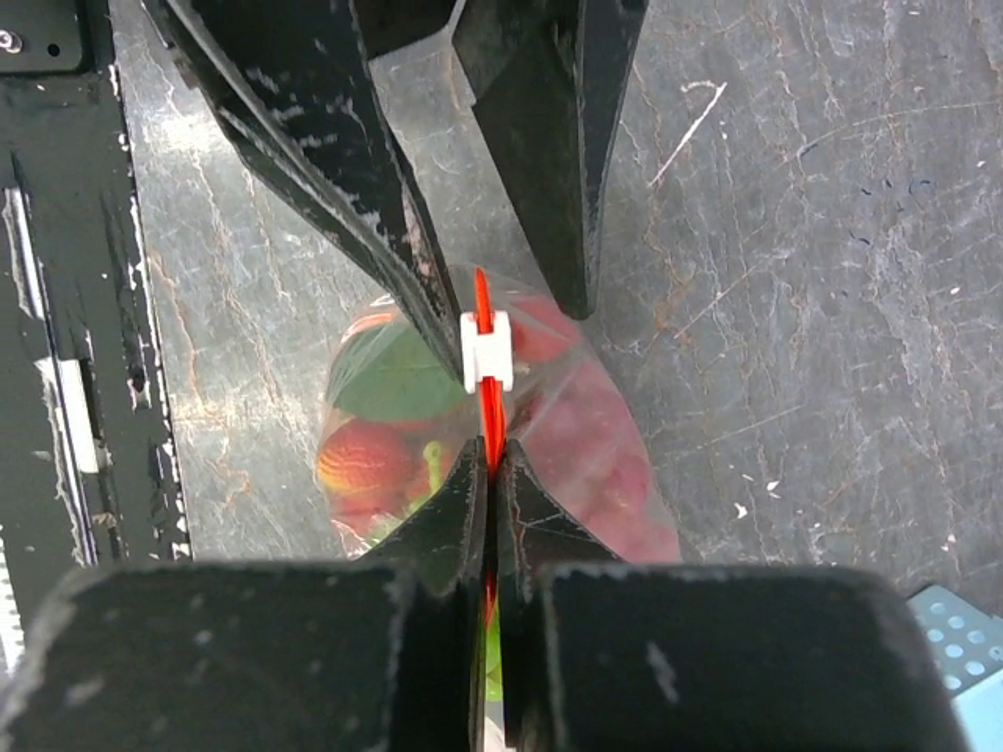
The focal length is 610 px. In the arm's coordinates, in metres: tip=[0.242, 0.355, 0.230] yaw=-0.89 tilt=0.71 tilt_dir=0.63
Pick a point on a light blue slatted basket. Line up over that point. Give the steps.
Light blue slatted basket: at (966, 635)
Going straight down, the gripper lands at: (481, 340)
Error right in the image ≈ 0.281 m
Error up in the image ≈ -0.168 m
Image right, in the arm's axes = (cos(yaw), sin(yaw)) = (cos(-0.89), sin(-0.89)) = (0.629, -0.777)
Image up, in the arm's axes = (-sin(yaw), cos(yaw)) = (0.777, 0.629)
Move = error right × image right + error up × image up = 0.281 × (0.629, -0.777) + (-0.168) × (0.777, 0.629) = (0.046, -0.324) m
Target = tip + move = (0.242, 0.355) + (0.046, -0.324) = (0.288, 0.031) m
Distance to move = √(0.046² + (-0.324)²) = 0.327 m
Already lined up (within 0.02 m)? 0.327 ≥ 0.02, so no
